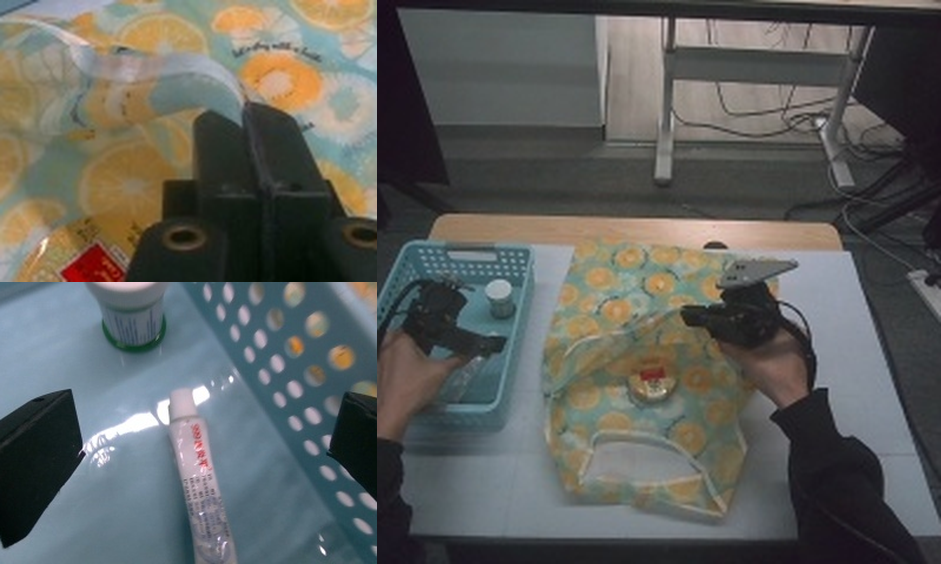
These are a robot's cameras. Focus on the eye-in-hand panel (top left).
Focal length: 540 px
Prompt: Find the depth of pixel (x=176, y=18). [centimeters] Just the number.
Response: 31.7

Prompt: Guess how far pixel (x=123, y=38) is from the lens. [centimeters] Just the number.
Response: 31.0

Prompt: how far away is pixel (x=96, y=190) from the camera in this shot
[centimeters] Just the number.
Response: 24.3

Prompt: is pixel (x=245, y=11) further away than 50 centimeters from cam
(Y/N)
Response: N

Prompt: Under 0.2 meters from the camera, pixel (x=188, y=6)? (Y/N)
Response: N

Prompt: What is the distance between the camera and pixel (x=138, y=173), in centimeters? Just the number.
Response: 23.5

